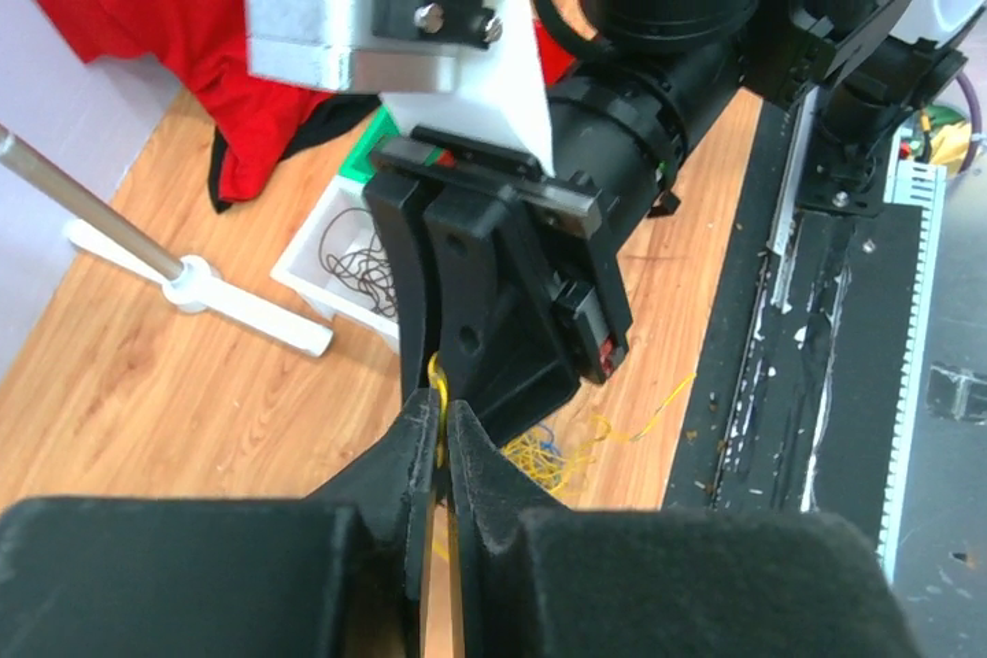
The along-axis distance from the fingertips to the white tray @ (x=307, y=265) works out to 33.4cm.
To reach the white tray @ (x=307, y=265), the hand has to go left.
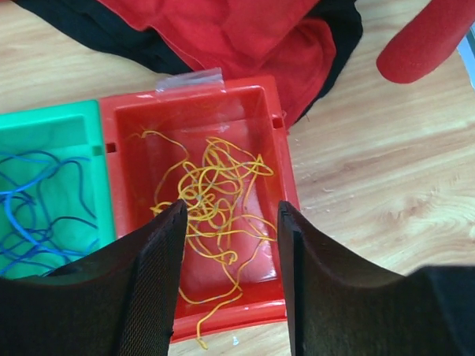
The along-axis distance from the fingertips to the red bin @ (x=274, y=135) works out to 8.1cm.
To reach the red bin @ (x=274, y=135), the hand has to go right.
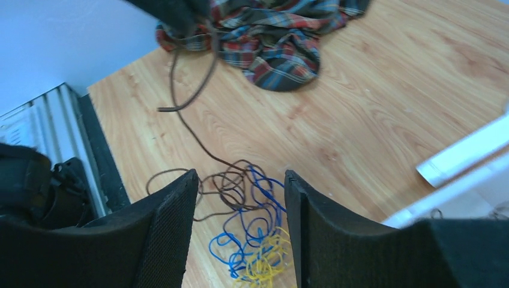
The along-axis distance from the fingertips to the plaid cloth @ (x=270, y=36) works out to 33.7cm.
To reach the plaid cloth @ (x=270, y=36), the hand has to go right.
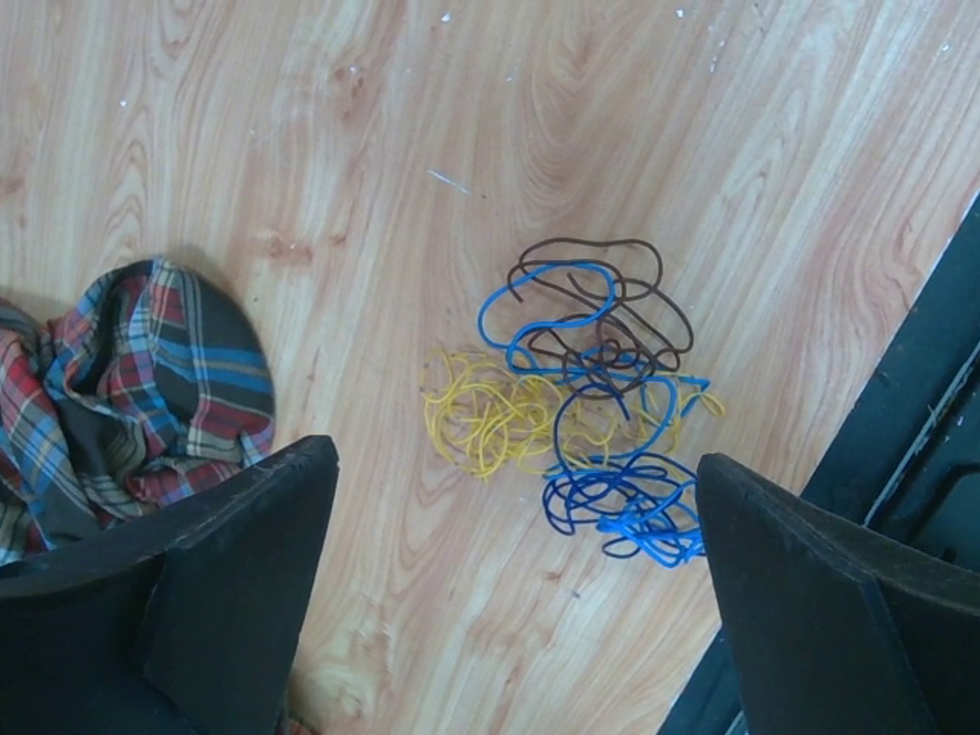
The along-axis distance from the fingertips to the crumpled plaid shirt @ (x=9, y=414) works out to 11.2cm.
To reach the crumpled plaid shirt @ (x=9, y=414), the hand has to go left.
